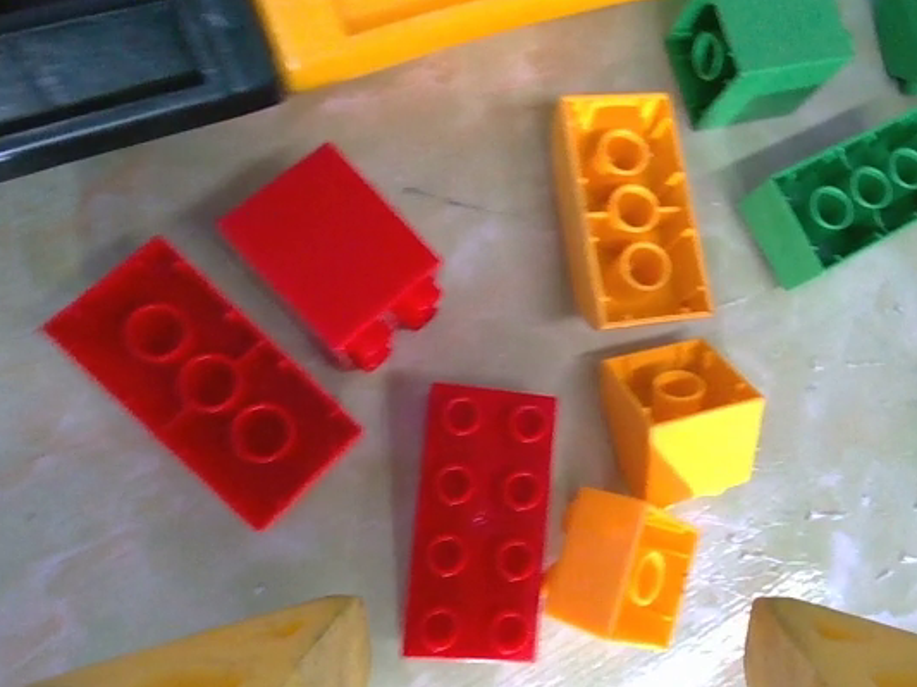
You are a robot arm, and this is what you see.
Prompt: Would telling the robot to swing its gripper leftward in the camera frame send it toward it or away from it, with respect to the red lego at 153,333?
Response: Toward it

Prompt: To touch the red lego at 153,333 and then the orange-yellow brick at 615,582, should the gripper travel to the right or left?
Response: Right

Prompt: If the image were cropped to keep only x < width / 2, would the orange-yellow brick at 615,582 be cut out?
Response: Yes

